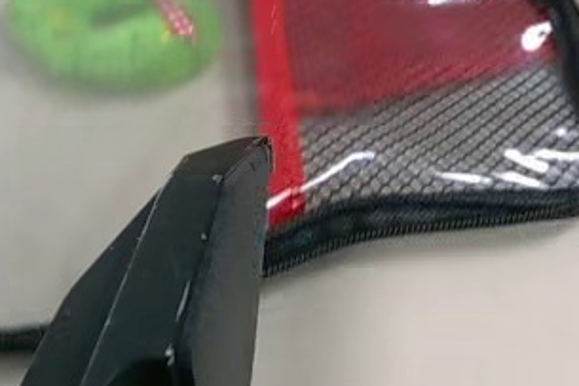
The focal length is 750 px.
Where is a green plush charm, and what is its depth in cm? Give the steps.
Location: (111, 23)
Opposite edges: (10, 22), (219, 22)
Apparent size = 219 - 10 = 209 px
Physical size: about 7.1 cm
Distance = focal length * physical size / apparent size = 750 * 7.1 / 209 = 25.5 cm
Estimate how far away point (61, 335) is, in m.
0.06
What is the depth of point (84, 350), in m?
0.06
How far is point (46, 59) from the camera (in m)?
0.25
